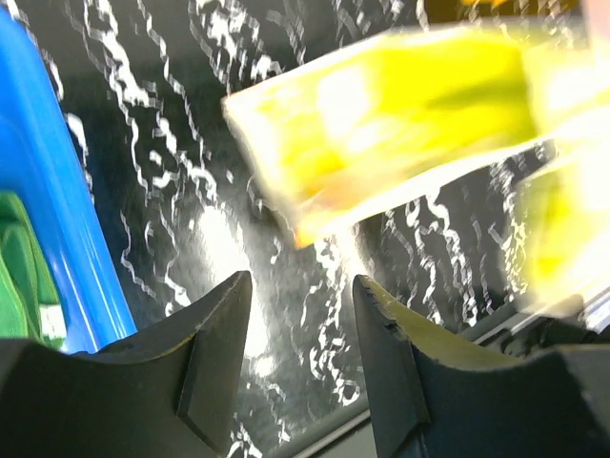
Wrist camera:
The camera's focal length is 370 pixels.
Question: Along the gripper's pointing direction, how far is the fingertip plane from the blue bin at pixel (39, 161)? Answer in a sentence.
Answer: Along the tool axis, the blue bin at pixel (39, 161) sits beyond the tool tip by 7 cm.

Question: Where does the green towel at pixel (30, 309) sit laterally compared with the fingertips? Answer in a sentence.
Answer: Lining my fingers up with the green towel at pixel (30, 309) takes a sideways move of 21 cm to the left.

Question: How far do the fingertips need to slide left or right to match up with the blue bin at pixel (39, 161)? Answer in a sentence.
Answer: The lateral offset of the blue bin at pixel (39, 161) from the gripper fingertips is 14 cm to the left.

Question: how far forward must the claw go to be level with the green towel at pixel (30, 309)
Answer in a sentence.
Answer: The green towel at pixel (30, 309) lies ahead of the gripper tips, along the gripper axis, by 5 cm.

